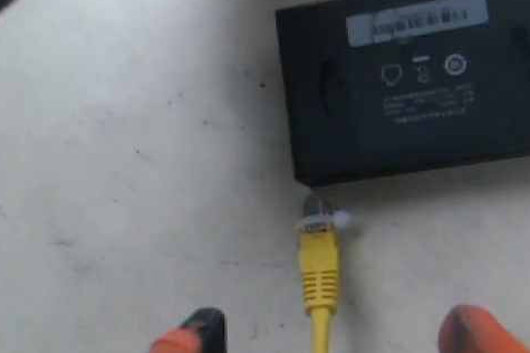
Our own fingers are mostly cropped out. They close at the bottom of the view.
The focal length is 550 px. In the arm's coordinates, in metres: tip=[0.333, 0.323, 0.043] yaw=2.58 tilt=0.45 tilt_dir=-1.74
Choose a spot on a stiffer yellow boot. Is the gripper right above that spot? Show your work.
Stiffer yellow boot: pixel (319, 275)
Where the gripper would land: (370, 312)
Offset right in the image ≈ -0.012 m
Offset up in the image ≈ 0.012 m
Image right, in the arm's axes = (cos(yaw), sin(yaw)) = (cos(2.58), sin(2.58)) = (-0.846, 0.533)
Image up, in the arm's axes = (-sin(yaw), cos(yaw)) = (-0.533, -0.846)
Move = offset right × image right + offset up × image up = -0.012 × (-0.846, 0.533) + 0.012 × (-0.533, -0.846) = (0.004, -0.017) m
New position = tip + move = (0.333, 0.323) + (0.004, -0.017) = (0.337, 0.306) m
Length of the move = √(0.004² + (-0.017)²) = 0.017 m
Lined up (within 0.02 m)? 0.017 < 0.02, so yes
